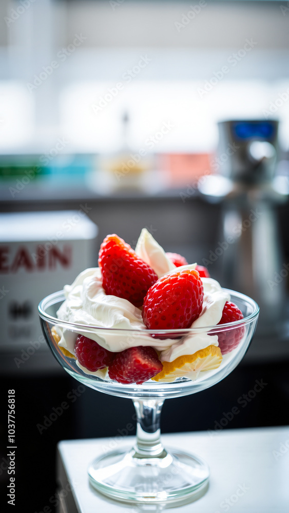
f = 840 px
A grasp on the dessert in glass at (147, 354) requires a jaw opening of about 10.0 cm.
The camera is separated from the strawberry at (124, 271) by 46.5 cm.
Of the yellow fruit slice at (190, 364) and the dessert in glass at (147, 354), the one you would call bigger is the dessert in glass.
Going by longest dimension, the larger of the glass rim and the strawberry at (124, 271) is the glass rim.
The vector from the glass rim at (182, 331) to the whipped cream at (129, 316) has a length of 4.9 cm.
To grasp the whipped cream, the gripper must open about 8.7 cm.
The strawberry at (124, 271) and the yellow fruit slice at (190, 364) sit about 7.5 cm from each other.
